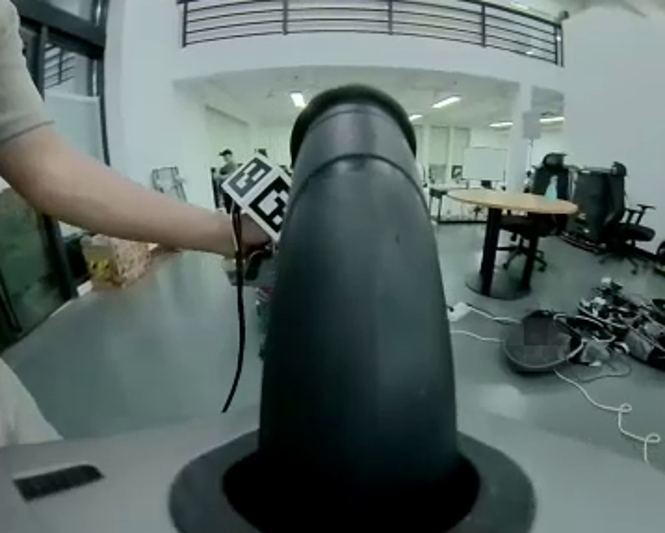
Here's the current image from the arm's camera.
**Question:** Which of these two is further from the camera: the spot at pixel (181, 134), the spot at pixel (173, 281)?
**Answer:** That's the spot at pixel (181, 134).

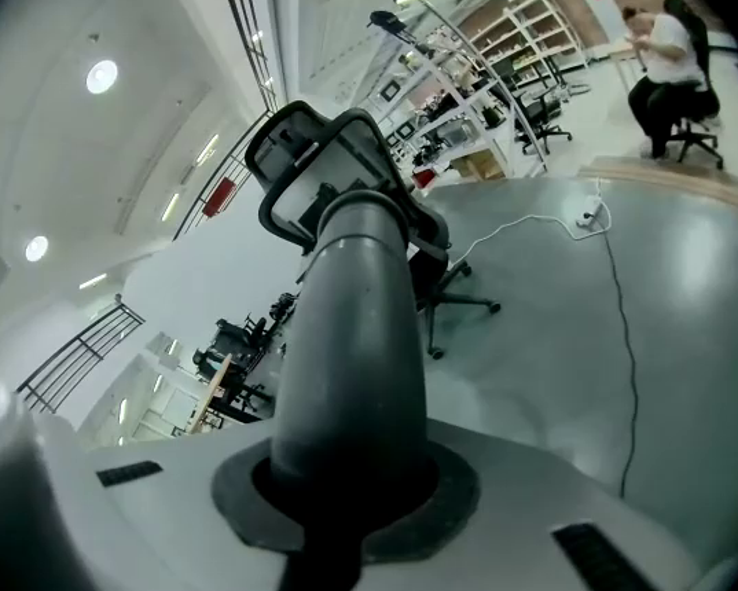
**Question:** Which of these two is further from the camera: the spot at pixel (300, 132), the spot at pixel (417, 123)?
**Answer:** That's the spot at pixel (417, 123).

